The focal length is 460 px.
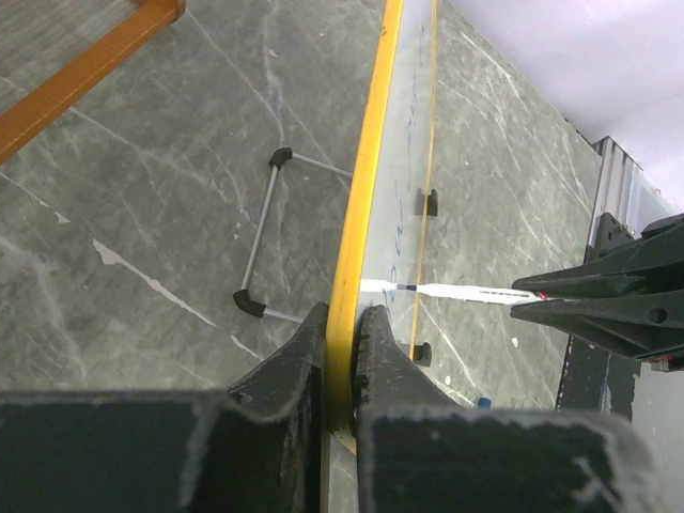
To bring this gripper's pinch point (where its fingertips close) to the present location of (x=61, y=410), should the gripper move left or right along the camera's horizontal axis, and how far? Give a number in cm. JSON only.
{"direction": "left", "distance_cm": 2.3}

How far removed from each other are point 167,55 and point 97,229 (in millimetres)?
170

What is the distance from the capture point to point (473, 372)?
0.434 metres

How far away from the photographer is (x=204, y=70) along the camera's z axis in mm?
408

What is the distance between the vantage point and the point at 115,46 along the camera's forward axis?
36.3 centimetres

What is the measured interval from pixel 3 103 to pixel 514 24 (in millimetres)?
678

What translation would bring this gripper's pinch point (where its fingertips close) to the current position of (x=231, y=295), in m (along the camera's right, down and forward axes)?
(-0.084, 0.011, 0.200)

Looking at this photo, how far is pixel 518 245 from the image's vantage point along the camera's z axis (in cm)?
53.8

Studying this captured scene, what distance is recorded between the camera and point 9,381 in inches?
10.63

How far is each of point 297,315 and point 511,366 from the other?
23.6 centimetres

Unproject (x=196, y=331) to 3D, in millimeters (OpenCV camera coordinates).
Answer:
(-101, 53, 327)

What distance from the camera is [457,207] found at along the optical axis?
19.97 inches

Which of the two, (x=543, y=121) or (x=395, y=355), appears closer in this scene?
(x=395, y=355)

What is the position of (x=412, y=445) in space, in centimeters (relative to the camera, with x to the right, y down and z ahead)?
(0.5, 1.3, 3.1)

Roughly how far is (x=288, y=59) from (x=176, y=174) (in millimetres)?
180

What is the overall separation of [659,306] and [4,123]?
404mm

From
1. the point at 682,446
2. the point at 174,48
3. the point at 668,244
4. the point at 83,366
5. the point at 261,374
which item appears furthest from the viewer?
the point at 682,446

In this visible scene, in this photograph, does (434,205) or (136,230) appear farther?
(434,205)

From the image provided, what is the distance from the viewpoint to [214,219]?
0.363 metres

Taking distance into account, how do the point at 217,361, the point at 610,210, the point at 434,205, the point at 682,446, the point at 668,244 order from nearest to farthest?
the point at 668,244, the point at 217,361, the point at 434,205, the point at 682,446, the point at 610,210

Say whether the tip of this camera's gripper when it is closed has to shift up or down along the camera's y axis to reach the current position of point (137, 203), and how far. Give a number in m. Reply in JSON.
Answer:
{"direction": "up", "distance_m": 0.057}

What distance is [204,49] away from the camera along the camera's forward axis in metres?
0.416

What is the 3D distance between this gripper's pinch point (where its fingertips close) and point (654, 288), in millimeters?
194

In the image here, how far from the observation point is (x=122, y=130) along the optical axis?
0.353 metres

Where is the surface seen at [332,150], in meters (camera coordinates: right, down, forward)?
(-0.008, -0.102, 0.447)

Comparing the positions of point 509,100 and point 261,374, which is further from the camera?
point 509,100

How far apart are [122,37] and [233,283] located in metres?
0.212
